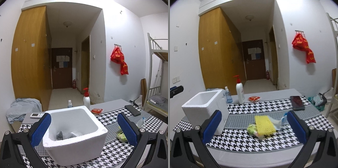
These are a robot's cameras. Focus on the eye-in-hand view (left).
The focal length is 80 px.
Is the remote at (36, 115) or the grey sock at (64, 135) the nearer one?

grey sock

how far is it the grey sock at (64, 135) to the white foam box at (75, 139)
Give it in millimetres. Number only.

134

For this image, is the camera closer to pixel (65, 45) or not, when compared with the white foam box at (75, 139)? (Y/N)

N

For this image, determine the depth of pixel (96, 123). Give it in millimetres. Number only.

221

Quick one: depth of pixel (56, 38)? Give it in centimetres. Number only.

333.2

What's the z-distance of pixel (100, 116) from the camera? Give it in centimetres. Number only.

50.8

